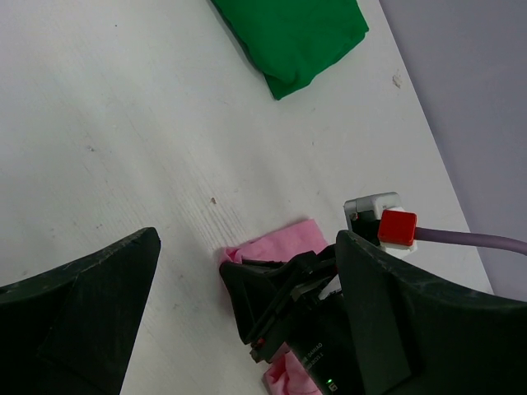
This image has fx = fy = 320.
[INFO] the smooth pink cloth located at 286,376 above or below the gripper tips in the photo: below
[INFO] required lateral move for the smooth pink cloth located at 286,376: right
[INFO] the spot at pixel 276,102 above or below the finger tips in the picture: above
